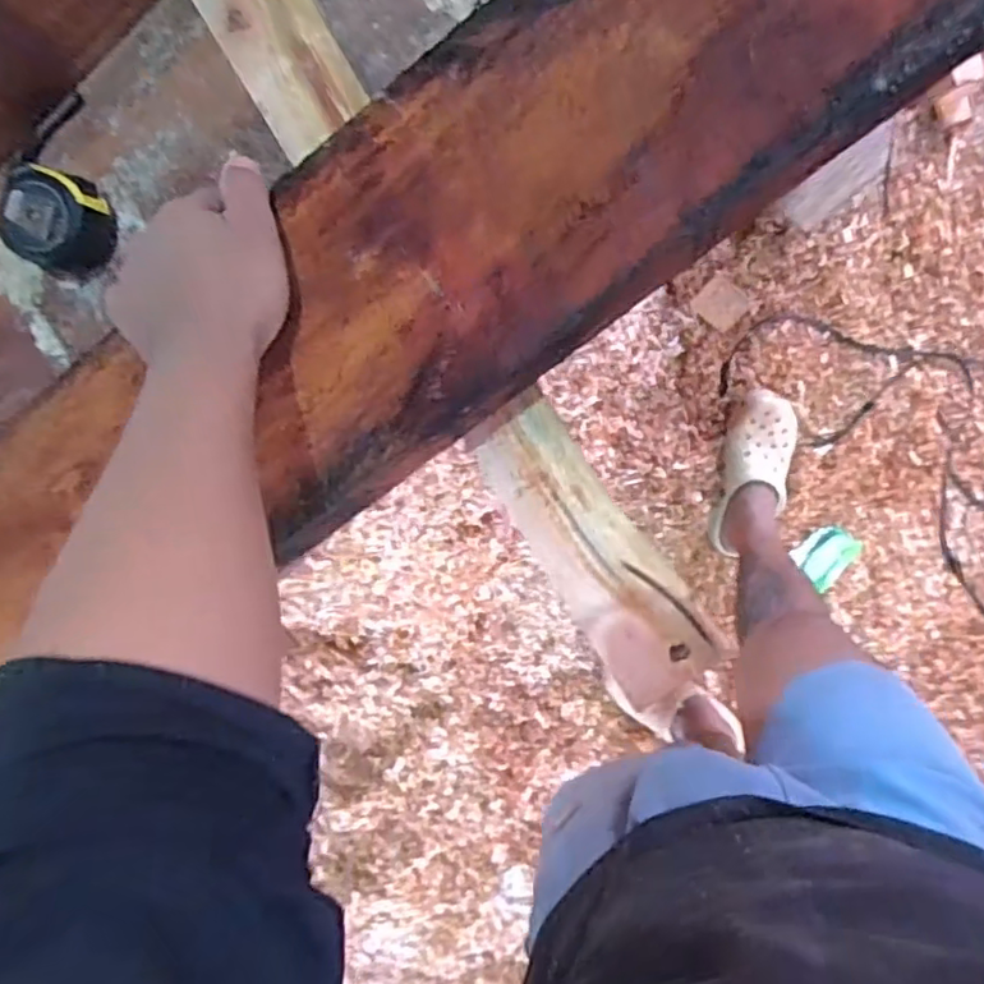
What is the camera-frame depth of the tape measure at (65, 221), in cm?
53.0
